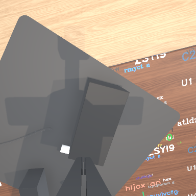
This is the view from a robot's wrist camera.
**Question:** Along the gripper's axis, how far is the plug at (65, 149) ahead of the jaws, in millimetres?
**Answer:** About 197mm

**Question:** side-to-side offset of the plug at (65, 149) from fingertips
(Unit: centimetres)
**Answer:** Left: 4.5cm

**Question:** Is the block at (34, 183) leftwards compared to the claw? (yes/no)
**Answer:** Yes

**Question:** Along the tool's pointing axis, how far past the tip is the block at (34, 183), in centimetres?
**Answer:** About 16.1cm

